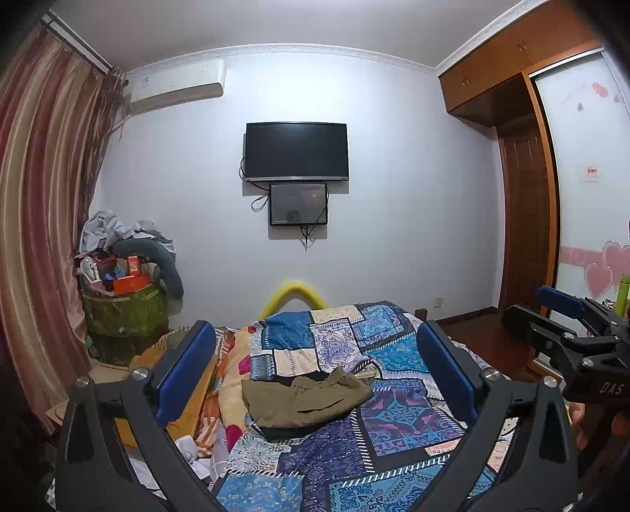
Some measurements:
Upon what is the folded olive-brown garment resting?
On the patchwork bed cover.
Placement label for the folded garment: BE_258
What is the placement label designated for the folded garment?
BE_258
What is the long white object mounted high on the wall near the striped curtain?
It is a wall-mounted air conditioner.
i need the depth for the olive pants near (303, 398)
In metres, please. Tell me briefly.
That's 0.54 metres.
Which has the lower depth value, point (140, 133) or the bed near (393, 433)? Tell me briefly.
The bed near (393, 433), by the look of it.
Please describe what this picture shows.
The picture shows a bedroom with a patchwork-covered bed, a folded garment, a wall-mounted screen, a curtain and cluttered belongings, with dark gripper arms in the foreground.
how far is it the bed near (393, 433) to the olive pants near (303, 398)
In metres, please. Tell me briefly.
Looks like 0.26 metres.
